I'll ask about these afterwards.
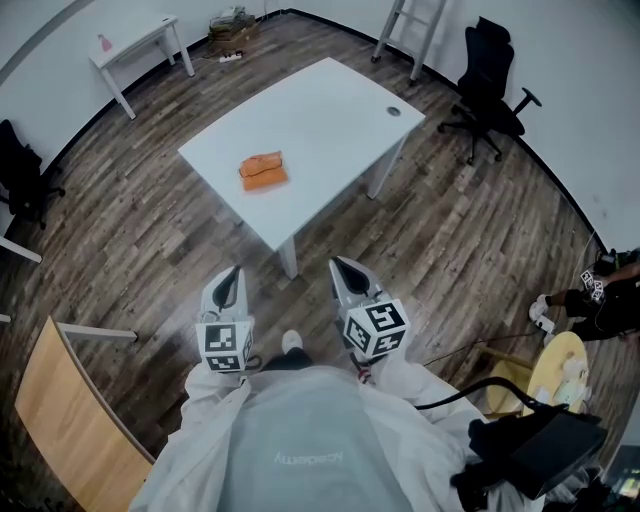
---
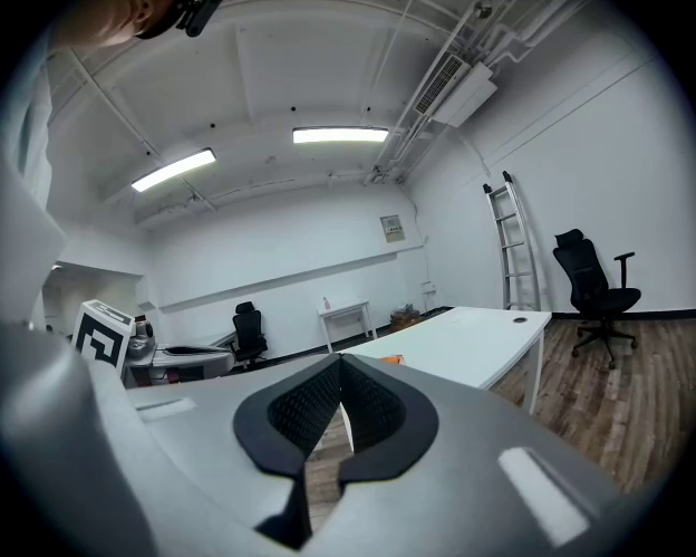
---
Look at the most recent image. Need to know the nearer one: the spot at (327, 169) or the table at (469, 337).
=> The table at (469, 337).
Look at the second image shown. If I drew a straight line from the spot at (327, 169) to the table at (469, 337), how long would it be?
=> 2.73 m.
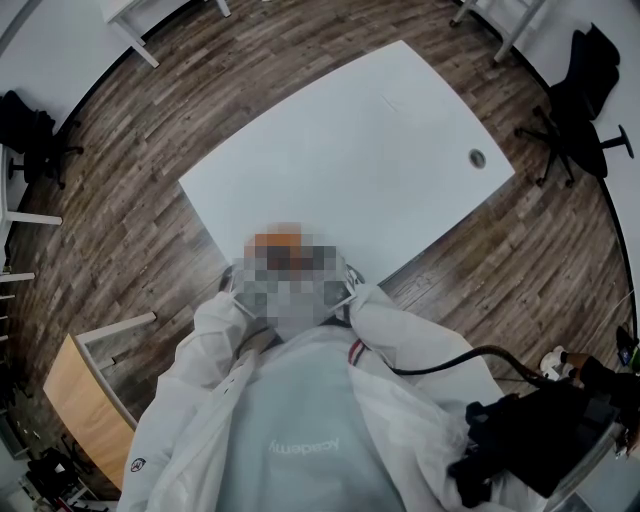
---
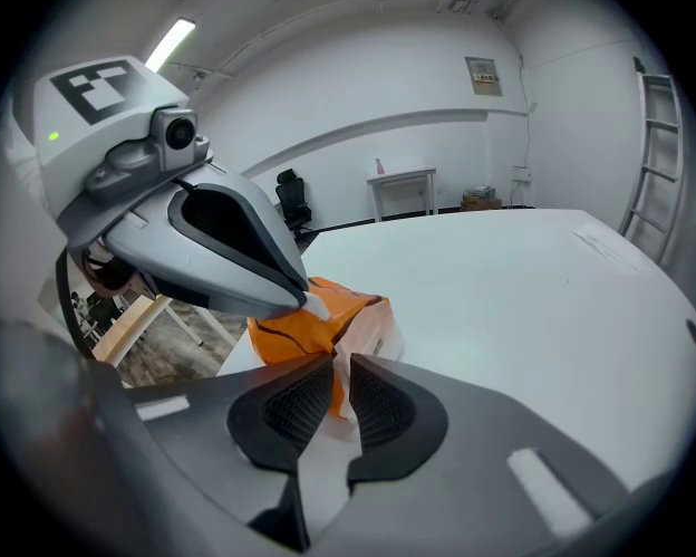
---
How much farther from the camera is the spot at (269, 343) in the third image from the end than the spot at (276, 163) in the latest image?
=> 0.48 m.
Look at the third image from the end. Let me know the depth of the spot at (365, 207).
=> 2.77 m.
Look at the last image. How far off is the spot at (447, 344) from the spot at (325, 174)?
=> 2.34 m.
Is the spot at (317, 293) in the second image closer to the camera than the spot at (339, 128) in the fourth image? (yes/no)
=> No.
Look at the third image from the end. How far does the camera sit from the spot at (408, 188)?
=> 2.90 m.
